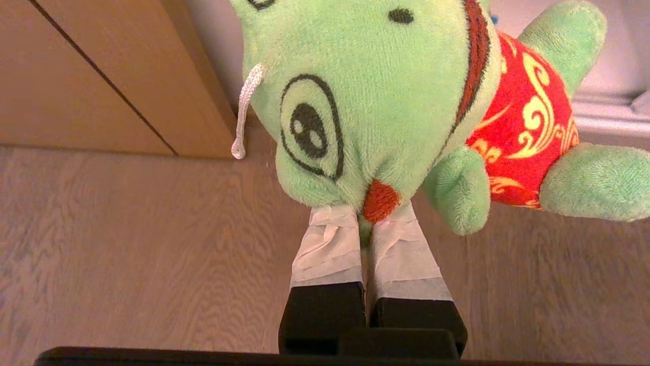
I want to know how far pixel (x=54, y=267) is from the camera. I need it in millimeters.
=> 675 mm, roughly.
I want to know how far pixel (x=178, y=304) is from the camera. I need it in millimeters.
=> 647 mm, roughly.
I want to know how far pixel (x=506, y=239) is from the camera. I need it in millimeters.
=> 688 mm, roughly.
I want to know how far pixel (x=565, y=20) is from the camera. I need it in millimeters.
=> 138 mm, roughly.
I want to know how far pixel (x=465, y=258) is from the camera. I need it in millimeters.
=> 673 mm, roughly.
